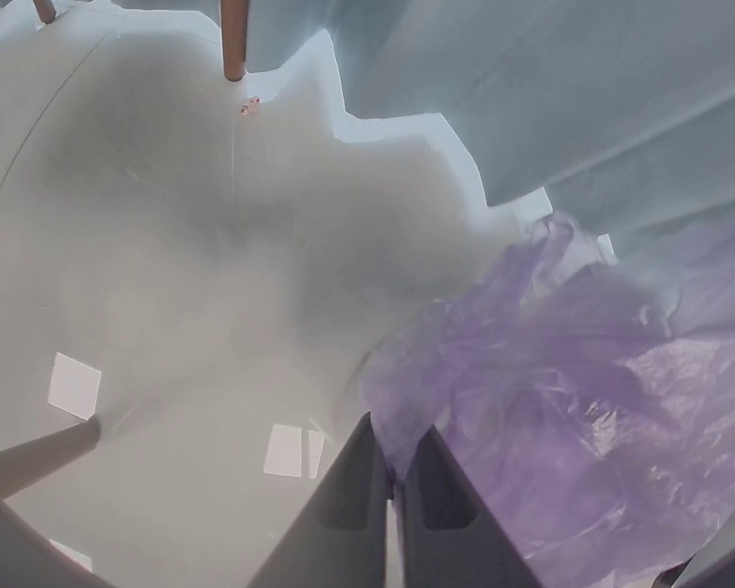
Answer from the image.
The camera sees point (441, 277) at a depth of 374 millimeters.
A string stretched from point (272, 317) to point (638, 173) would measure 461 millimeters.
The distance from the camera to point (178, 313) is 262 millimeters.
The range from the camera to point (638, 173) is 263 millimeters.
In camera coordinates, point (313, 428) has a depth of 300 millimeters.
